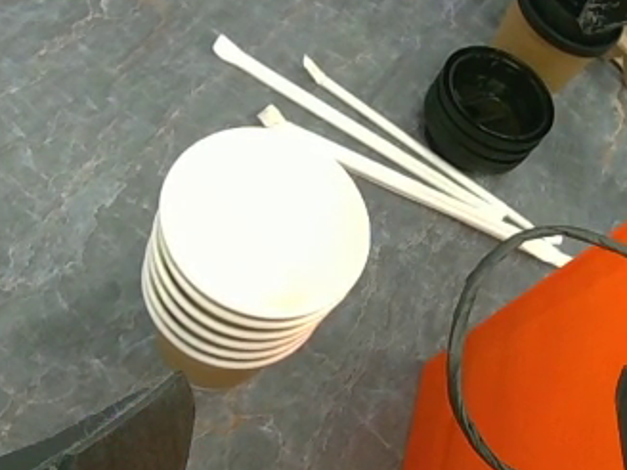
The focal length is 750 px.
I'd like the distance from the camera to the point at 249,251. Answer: Along the camera's viewing axis, the point at 249,251 is 309 mm out.
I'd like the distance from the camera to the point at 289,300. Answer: Along the camera's viewing axis, the point at 289,300 is 305 mm out.
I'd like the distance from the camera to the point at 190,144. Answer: Along the camera's viewing axis, the point at 190,144 is 512 mm out.
